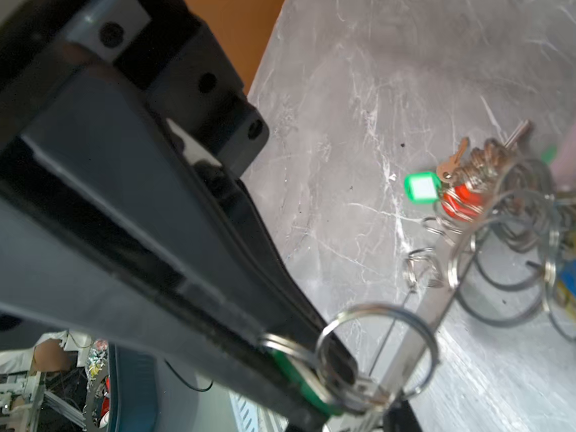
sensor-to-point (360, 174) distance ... 32 cm
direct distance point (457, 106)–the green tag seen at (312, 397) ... 23 cm
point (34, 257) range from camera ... 7 cm
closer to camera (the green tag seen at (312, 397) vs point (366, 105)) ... the green tag seen at (312, 397)
